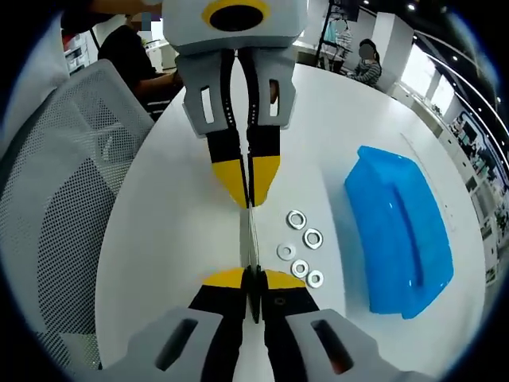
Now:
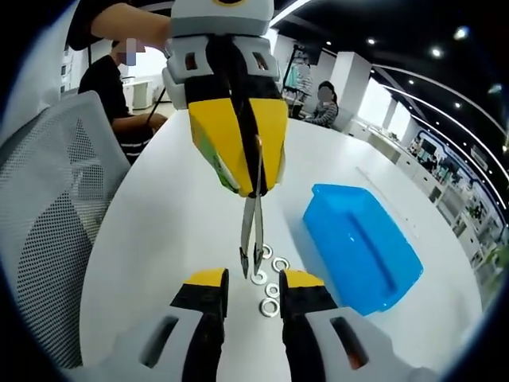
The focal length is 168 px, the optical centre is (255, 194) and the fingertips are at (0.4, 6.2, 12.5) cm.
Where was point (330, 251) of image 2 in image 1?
[370, 230]
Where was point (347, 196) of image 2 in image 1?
[393, 164]
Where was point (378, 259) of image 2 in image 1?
[414, 247]
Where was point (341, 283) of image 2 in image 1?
[374, 271]
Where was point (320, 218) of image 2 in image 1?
[362, 186]
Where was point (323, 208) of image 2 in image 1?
[367, 175]
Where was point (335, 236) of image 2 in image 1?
[375, 210]
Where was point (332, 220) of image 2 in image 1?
[375, 191]
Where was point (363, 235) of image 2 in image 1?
[405, 214]
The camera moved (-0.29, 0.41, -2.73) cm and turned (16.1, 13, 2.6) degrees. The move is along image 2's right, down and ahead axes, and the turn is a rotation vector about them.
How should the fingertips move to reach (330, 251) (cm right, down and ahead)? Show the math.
Same point in image 1: (370, 230)
Lens distortion: too large to triangulate
Depth by eye: about 16.5 cm
Right of the camera: about 8.3 cm
Down from the camera: about 6.4 cm
From the fingertips = (right, down, depth) - fingertips = (8.3, 6.4, 16.5) - (0.4, 6.2, 12.5) = (7.9, 0.2, 4.0) cm
Would closing now pinch that exact spot? no
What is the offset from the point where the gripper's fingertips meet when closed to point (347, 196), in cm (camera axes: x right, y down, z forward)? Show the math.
Same point in image 1: (393, 164)
Lens distortion: too large to triangulate
Depth by eye: about 22.7 cm
Right of the camera: about 13.9 cm
Down from the camera: about 0.3 cm
From the fingertips = (right, down, depth) - fingertips = (13.9, 0.3, 22.7) - (0.4, 6.2, 12.5) = (13.5, -5.9, 10.2) cm
Would closing now pinch that exact spot? no
